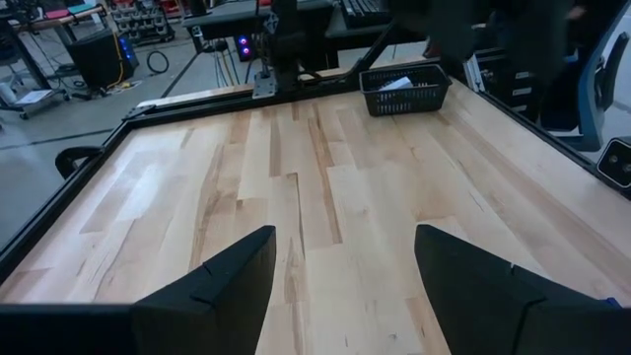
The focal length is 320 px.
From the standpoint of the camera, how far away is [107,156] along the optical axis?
0.598 m

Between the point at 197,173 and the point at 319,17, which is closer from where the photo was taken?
the point at 197,173

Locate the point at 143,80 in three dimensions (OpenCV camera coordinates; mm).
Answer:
(-2253, -1290, 4082)

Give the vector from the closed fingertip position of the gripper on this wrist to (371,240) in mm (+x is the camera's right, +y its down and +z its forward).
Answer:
(48, 47, 243)

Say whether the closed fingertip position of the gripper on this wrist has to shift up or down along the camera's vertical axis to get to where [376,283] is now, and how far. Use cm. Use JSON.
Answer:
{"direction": "down", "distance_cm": 8.0}

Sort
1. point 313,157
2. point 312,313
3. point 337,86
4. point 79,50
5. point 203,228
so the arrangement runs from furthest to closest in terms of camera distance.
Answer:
point 79,50 → point 337,86 → point 313,157 → point 203,228 → point 312,313

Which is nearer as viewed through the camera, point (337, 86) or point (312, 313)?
point (312, 313)

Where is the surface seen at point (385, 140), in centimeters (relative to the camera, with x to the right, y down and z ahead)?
(10.8, -6.5, 51.7)

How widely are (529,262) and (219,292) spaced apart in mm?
331

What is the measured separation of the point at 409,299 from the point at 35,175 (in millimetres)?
3164

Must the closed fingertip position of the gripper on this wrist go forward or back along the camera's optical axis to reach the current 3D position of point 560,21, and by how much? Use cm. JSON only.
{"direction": "forward", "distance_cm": 6.2}

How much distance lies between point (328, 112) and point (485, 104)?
0.943 feet

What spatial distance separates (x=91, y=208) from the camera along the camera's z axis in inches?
18.68

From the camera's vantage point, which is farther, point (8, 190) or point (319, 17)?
point (8, 190)

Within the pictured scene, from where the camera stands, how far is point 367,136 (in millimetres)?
537

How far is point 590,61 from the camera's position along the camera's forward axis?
0.739 meters

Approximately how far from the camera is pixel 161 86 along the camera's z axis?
3776mm

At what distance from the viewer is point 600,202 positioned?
1.147 feet

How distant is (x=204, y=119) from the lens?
689 mm

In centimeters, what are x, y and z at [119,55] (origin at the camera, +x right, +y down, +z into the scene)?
(-229.8, -144.5, 366.0)

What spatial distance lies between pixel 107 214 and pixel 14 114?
179.90 inches

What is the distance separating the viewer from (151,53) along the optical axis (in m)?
4.626

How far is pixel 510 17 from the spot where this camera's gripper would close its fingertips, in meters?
0.191

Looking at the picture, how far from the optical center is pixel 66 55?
424.6 centimetres

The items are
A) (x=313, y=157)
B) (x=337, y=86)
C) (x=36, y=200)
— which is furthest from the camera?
(x=36, y=200)

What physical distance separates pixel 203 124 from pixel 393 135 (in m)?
0.392

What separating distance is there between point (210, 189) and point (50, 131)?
3725 millimetres
